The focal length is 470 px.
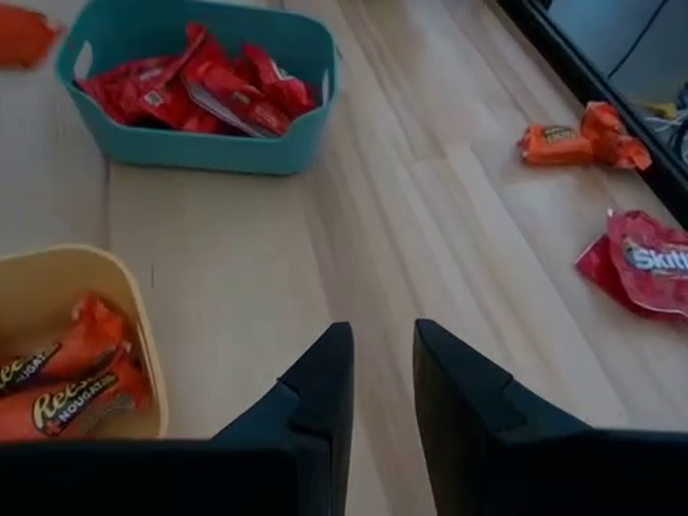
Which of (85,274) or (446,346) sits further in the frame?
(85,274)

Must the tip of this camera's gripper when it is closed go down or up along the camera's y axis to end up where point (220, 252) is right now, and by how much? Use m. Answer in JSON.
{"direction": "up", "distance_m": 0.022}

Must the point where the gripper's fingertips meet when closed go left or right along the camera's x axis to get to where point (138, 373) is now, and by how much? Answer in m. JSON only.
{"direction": "left", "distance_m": 0.094}

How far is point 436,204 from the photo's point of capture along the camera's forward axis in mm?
316

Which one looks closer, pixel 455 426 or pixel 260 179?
pixel 455 426

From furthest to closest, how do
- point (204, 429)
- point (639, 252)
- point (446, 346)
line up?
point (639, 252)
point (204, 429)
point (446, 346)

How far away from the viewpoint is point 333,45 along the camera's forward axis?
11.51 inches

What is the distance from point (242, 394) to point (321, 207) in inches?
5.05

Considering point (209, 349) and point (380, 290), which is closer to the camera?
point (209, 349)

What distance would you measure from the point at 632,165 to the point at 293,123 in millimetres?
264

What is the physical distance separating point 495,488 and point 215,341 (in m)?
0.192

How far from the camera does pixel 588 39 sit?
2.290 m

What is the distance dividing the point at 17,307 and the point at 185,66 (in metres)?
0.161

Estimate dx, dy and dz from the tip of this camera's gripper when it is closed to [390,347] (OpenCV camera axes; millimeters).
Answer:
(18, 29, 140)

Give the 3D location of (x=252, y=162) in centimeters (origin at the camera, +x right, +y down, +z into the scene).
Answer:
(-5.6, -5.8, 28.4)

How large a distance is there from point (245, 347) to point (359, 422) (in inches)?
2.64

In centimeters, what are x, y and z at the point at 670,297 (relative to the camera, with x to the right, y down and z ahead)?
(19.7, 2.4, 28.7)

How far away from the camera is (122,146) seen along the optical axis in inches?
10.55

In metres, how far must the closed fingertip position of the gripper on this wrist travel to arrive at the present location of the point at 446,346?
0.024

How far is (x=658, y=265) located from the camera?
295mm

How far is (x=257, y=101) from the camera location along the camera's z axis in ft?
0.909

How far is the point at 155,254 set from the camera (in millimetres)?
256

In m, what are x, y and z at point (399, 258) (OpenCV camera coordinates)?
(0.033, 0.000, 0.284)

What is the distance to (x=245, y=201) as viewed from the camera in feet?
0.946

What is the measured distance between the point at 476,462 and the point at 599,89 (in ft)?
1.394

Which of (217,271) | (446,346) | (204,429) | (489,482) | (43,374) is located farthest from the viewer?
(217,271)

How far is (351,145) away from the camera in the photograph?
0.334m
